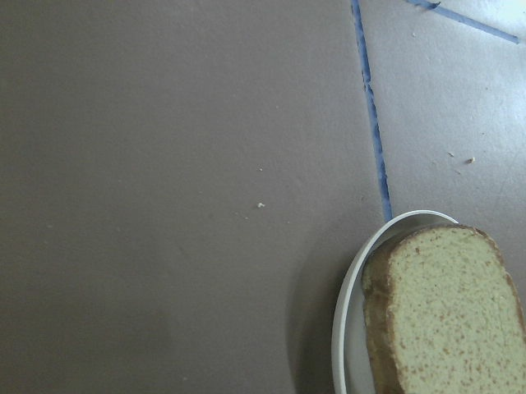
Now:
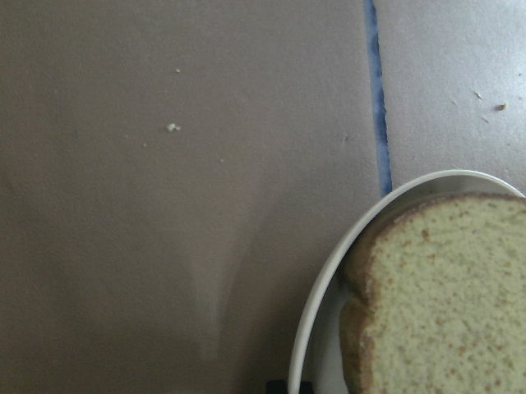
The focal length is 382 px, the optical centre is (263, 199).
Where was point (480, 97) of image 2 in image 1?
[453, 155]
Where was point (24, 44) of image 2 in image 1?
[183, 167]
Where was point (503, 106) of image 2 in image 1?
[471, 159]
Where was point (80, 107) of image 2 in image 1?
[212, 199]
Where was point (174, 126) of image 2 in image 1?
[261, 204]
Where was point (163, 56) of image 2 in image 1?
[252, 162]
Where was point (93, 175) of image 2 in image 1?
[221, 239]
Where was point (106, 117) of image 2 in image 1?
[226, 204]
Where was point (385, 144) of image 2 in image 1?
[387, 199]
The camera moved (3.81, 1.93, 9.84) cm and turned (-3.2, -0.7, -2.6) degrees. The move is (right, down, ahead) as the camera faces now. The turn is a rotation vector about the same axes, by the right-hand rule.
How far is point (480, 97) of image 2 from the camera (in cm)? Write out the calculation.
In image 1: (453, 155)
Lens distortion: small
Without the rotation = (453, 155) rotated by (3.2, 0.7, 2.6) degrees = (463, 142)
Shift in y = 142 − 97 = 45 px
Pixels from centre = 142 − 199 = -57 px
Depth = (focal length × move down − pixels from centre × move ahead) / shift = (382 × 1.93 − (-57) × 9.84) / 45 = (737.26 − (-560.88)) / 45 = 1298.14 / 45 = 28.8 cm
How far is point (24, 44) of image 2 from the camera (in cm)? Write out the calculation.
In image 1: (183, 167)
Lens distortion: small
Without the rotation = (183, 167) rotated by (3.2, 0.7, 2.6) degrees = (189, 142)
Shift in x = 189 − 24 = 165 px
Pixels from centre = 189 − 263 = -74 px
Depth = (focal length × move right − pixels from centre × move ahead) / shift = (382 × 3.81 − (-74) × 9.84) / 165 = (1455.42 − (-728.16)) / 165 = 2183.58 / 165 = 13.2 cm
